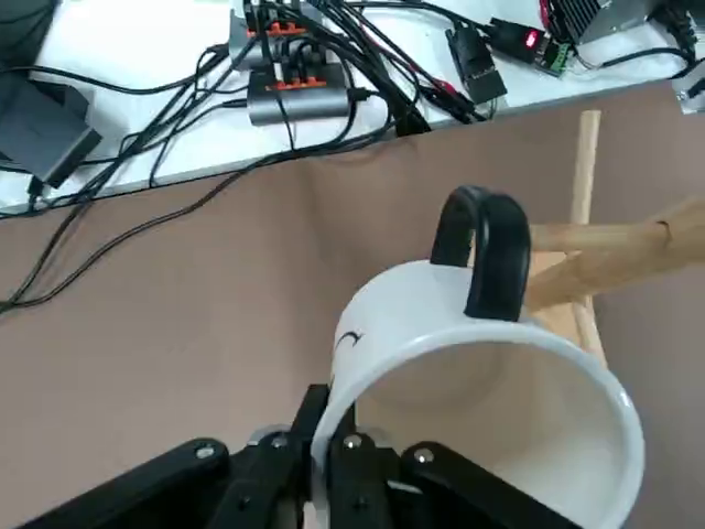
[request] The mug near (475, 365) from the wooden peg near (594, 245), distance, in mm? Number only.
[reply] 73
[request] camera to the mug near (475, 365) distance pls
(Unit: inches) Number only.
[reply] 7.3
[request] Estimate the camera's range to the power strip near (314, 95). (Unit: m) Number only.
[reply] 0.393
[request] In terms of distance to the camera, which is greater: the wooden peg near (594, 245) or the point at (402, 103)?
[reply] point at (402, 103)
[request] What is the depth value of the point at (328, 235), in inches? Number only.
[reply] 15.4
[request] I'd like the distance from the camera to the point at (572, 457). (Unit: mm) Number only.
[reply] 144
